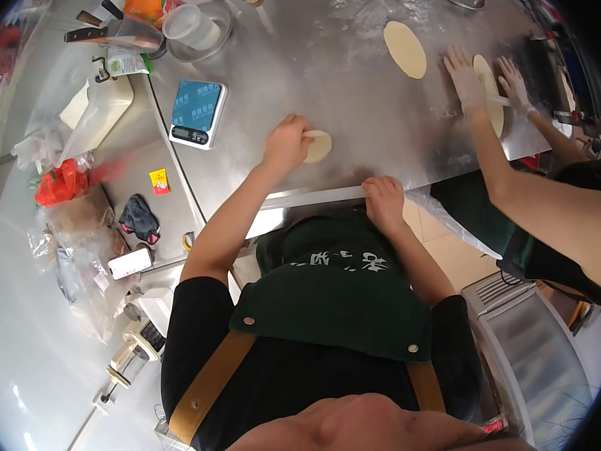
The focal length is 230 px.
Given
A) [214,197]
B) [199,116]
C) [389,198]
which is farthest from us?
[214,197]

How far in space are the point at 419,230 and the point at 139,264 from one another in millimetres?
1470

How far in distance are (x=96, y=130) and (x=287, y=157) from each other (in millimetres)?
619

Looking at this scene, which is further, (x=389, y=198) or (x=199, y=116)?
(x=199, y=116)

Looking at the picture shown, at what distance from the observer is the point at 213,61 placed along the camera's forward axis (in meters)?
0.468

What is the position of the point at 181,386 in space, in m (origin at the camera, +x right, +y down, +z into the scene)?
(-0.116, 0.162, 0.166)

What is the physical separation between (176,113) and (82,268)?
607 millimetres

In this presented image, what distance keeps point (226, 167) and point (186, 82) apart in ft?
0.838

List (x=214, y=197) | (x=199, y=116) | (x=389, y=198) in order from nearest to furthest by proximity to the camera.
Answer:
(x=389, y=198)
(x=199, y=116)
(x=214, y=197)

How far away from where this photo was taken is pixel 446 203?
0.623 metres

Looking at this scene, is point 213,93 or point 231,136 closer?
point 213,93

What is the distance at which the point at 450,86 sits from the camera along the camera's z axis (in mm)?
413

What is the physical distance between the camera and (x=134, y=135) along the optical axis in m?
0.537

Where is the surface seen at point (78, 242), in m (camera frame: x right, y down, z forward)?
(-0.719, 0.046, 0.483)

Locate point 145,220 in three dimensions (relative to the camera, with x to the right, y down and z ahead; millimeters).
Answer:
(-495, -22, 619)

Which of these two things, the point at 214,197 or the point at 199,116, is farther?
the point at 214,197

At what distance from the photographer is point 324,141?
44.7 cm

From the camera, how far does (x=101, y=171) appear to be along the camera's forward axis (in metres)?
0.602

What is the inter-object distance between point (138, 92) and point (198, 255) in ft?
1.841

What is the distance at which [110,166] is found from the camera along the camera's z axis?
0.590m

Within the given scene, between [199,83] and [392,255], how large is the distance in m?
0.573

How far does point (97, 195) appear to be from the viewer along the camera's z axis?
22.30 inches

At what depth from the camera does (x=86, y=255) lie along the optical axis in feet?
1.677
